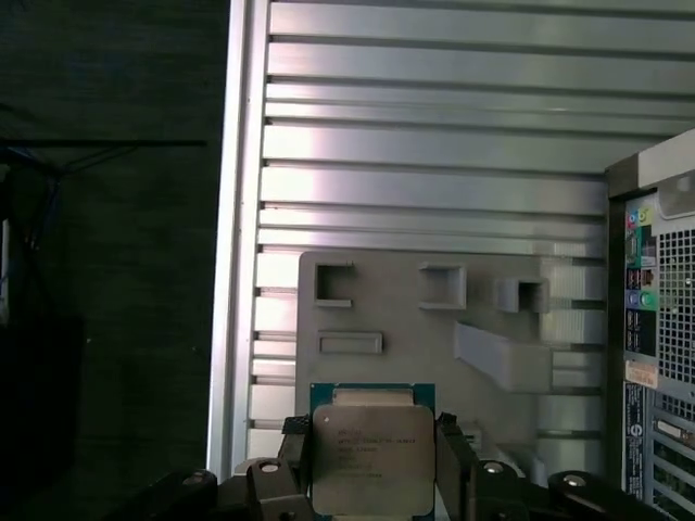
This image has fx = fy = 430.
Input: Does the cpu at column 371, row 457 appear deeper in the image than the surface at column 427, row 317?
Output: no
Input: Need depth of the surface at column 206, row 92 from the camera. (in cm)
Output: about 124.7 cm
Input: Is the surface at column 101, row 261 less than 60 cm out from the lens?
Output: no
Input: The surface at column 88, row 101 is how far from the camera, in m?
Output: about 1.252 m
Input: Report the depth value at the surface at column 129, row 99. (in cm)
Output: about 125.1 cm
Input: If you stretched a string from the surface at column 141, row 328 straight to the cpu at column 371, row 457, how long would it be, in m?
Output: about 1.215 m
